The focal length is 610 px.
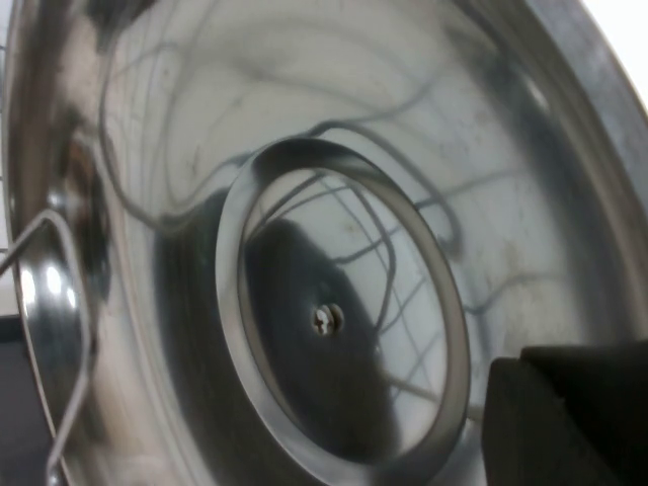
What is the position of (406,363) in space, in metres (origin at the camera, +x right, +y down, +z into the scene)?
(0.017, 0.023, 0.124)

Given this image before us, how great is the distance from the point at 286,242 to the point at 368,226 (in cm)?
2.4

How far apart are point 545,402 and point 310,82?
0.247 ft

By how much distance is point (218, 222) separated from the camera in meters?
0.150

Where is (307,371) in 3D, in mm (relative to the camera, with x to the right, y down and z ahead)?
(-3, 28, 144)

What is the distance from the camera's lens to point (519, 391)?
0.314 ft

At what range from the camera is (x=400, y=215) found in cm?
12.2

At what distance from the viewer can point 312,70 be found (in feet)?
0.407

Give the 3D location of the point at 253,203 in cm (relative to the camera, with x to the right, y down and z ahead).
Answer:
(-1.6, -1.2, 14.6)

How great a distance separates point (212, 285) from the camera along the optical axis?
154 mm

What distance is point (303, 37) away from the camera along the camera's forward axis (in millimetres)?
121

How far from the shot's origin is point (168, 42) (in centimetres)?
13.2

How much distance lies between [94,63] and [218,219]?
4.4 centimetres

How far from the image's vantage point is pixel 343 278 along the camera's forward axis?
134mm

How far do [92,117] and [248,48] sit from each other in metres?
0.039

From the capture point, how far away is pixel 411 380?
0.404 feet

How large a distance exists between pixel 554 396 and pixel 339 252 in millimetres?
55

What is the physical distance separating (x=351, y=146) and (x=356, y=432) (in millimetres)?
62
